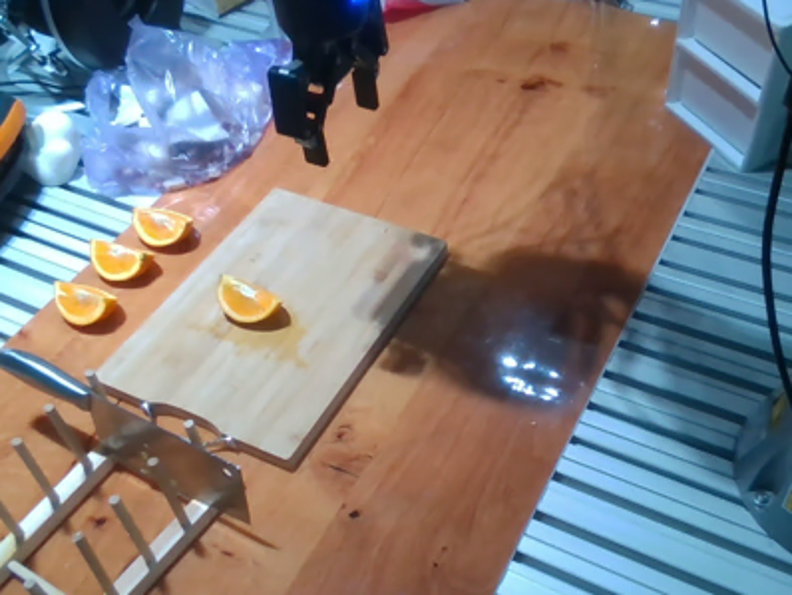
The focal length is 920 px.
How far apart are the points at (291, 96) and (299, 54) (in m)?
0.038
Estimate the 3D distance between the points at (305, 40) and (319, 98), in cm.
5.1
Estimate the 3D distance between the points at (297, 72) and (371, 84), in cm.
12.8
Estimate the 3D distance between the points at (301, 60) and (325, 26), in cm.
3.8
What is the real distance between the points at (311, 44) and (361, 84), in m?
0.119
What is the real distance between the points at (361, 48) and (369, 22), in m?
0.034
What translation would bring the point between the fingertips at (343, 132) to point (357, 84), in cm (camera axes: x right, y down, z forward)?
1.2, -4.7, 1.0
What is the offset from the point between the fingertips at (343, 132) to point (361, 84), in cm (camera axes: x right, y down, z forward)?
1.6, -4.6, 0.8
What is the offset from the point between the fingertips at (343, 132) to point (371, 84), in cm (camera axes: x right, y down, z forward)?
2.5, -4.4, 0.2
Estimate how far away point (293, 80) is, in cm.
72.3
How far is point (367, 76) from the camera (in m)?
0.837
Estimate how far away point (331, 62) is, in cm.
75.7
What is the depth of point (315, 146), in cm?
79.0
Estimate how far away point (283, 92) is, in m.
0.735
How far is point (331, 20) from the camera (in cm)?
71.8
